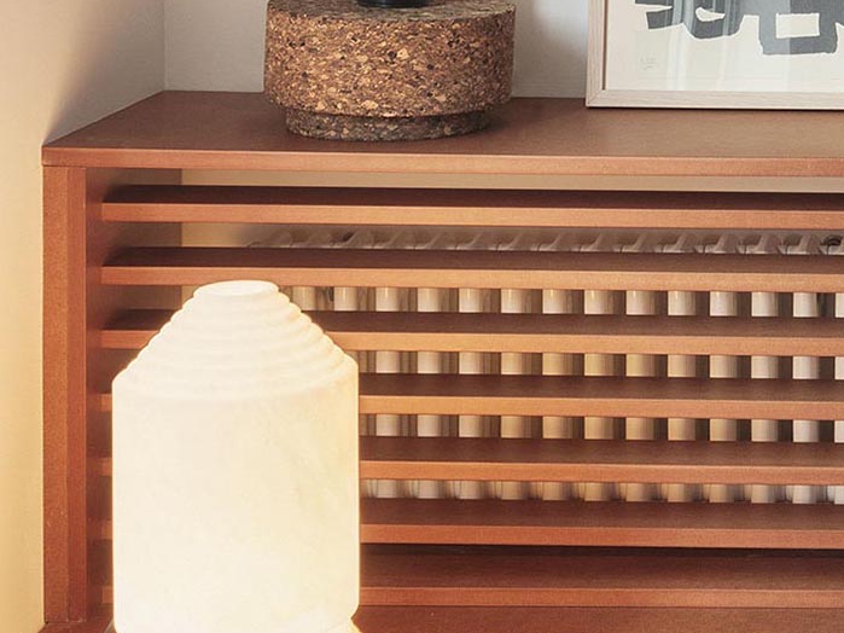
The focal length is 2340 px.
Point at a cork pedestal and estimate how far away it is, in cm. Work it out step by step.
Position in the image: (388, 65)
Edges: (265, 65), (511, 63)
Span in the image = √((511 - 265)² + (65 - 63)²) = 246 px
Actual span ≈ 22.5 cm
Distance = focal length · actual span / span in the image = 2340 · 22.5 / 246 = 214.0 cm
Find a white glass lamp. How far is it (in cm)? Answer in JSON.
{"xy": [236, 581], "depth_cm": 175.4}
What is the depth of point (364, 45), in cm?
212.0
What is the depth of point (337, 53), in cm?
212.5
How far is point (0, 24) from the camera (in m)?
1.953
